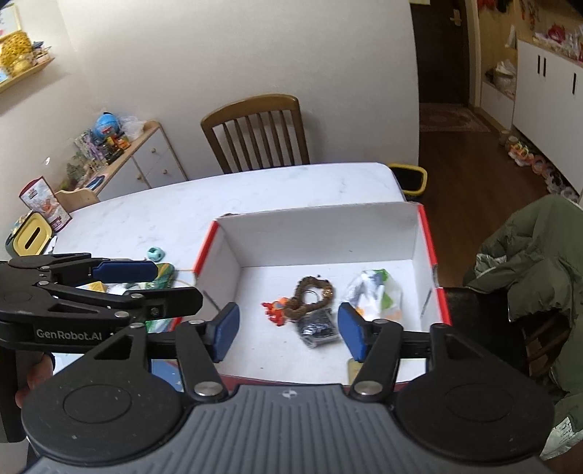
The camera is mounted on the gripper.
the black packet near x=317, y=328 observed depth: 319 millimetres.
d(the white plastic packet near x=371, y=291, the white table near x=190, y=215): 460 millimetres.
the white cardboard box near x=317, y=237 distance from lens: 377 millimetres.
